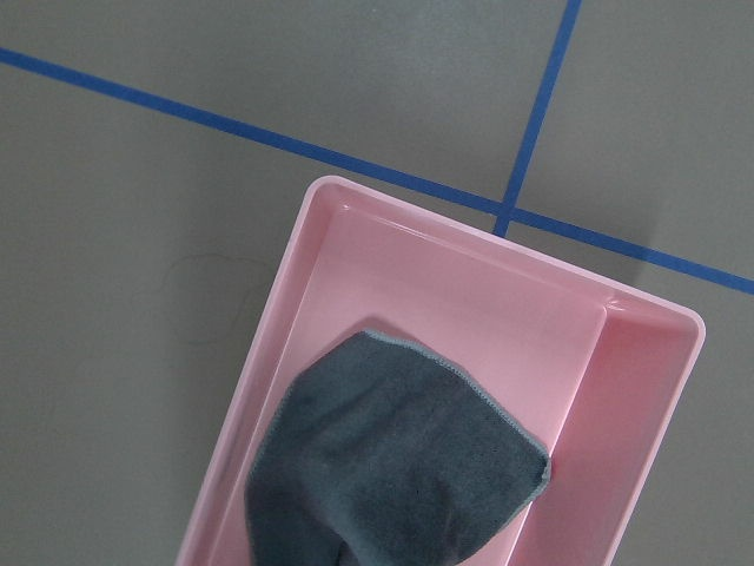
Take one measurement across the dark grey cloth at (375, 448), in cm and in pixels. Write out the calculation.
True size: about 21.6 cm
Edges: (260, 448), (543, 448)
Size in pixels = 543 - 260 = 283 px
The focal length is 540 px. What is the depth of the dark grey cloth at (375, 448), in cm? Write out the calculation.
Depth = focal length * true size / size in pixels = 540 * 21.6 / 283 = 41.2 cm
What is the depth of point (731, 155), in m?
0.404
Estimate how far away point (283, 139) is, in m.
0.398
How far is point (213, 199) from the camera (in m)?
0.401
